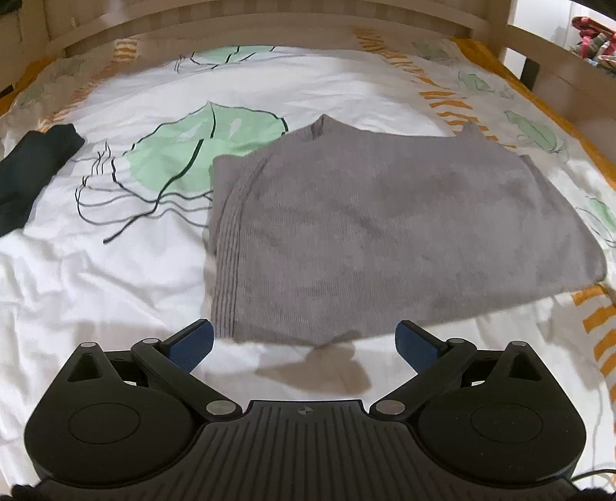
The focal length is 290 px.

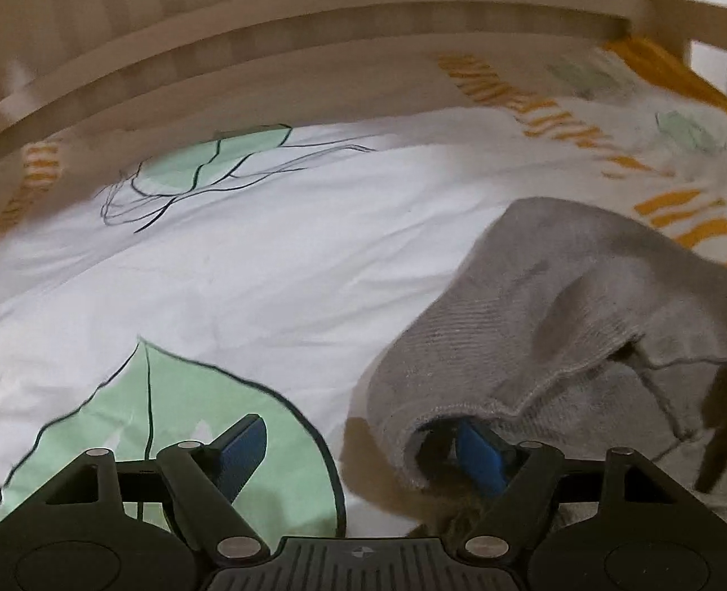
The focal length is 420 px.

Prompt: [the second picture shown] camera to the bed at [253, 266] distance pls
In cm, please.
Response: 28.9

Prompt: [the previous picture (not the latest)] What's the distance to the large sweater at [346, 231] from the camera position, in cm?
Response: 21.2

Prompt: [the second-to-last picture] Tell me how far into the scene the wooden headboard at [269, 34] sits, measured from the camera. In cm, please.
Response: 64.6

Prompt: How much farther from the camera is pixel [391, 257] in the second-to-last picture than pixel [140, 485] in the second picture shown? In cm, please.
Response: 12.0

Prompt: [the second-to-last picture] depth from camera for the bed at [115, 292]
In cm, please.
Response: 18.8

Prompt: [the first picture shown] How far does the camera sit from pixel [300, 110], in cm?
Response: 38.0

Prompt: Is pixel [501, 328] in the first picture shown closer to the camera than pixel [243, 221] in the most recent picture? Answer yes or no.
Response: Yes.

